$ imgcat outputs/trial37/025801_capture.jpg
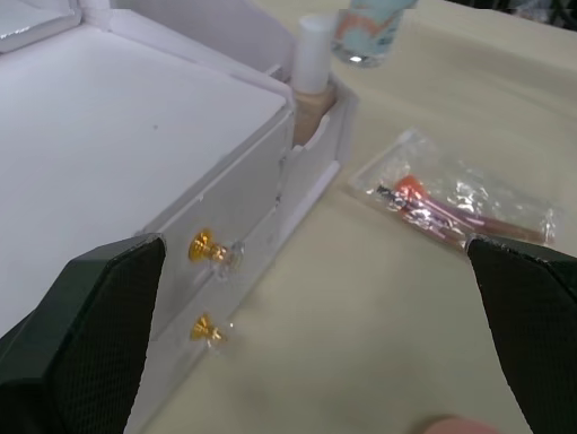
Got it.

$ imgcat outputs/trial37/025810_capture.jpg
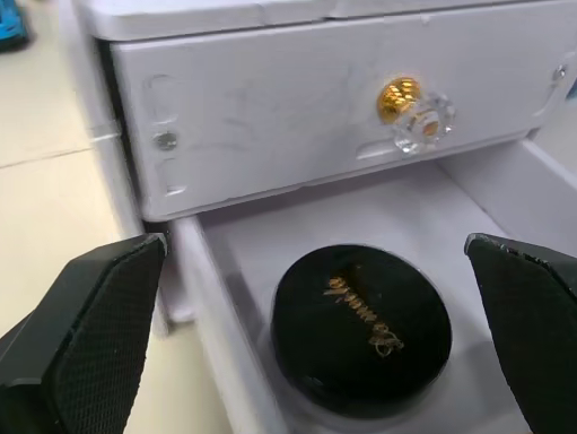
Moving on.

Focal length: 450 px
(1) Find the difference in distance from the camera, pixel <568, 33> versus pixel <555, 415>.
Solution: 2.8 inches
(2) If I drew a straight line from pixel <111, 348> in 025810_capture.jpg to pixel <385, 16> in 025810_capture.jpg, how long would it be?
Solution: 3.8 inches
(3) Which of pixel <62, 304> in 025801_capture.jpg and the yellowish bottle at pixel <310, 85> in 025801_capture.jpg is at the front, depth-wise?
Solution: pixel <62, 304> in 025801_capture.jpg
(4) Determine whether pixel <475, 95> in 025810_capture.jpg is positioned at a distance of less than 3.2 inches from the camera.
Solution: no
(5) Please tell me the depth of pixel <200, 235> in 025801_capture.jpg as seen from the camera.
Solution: 6.4 inches
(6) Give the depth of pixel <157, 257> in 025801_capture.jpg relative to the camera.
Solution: 3.8 inches
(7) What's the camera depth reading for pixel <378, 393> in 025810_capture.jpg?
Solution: 4.1 inches
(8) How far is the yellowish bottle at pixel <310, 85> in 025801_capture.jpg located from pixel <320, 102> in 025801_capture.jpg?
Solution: 0.5 inches
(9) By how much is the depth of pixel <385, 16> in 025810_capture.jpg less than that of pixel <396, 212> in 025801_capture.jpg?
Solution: 9.8 inches
